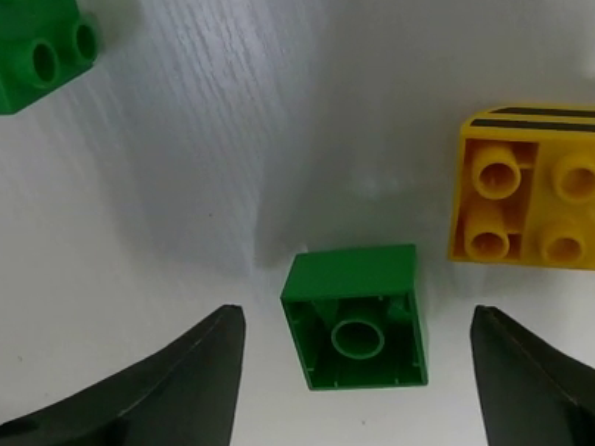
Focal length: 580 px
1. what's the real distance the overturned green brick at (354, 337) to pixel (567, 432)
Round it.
7 cm.
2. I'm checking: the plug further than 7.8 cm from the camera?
Not in the image.
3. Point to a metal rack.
Not in view.
